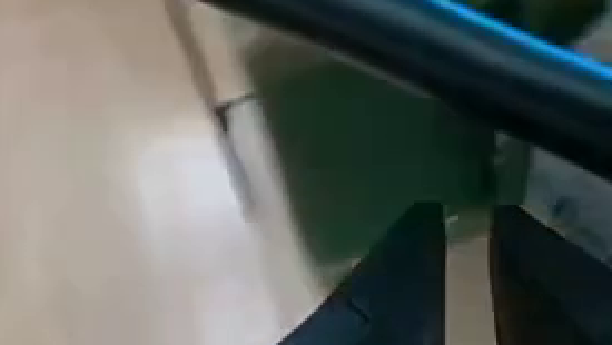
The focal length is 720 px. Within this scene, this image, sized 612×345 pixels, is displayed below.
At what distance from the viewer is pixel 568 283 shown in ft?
0.25

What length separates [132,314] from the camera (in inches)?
8.55

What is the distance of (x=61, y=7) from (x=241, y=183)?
123 mm

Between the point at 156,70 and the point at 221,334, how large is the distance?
10.9 cm

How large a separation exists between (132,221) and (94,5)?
11.0 centimetres

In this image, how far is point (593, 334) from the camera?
0.211ft

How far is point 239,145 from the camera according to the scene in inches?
9.72

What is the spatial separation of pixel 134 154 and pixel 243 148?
0.04 m

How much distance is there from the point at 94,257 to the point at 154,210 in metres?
0.02

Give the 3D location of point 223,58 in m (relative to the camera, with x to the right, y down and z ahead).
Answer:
(-0.030, -0.043, 0.273)

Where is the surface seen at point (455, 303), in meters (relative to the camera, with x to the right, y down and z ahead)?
(0.042, 0.037, 0.203)

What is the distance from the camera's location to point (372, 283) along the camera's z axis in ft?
0.26

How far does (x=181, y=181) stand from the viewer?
0.794 feet

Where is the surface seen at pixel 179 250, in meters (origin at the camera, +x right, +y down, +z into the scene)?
(-0.037, 0.023, 0.227)

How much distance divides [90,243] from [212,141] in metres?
0.05

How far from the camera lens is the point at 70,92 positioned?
27.3 cm

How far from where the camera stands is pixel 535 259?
0.08 meters

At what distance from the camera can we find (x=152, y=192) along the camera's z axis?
0.24 metres
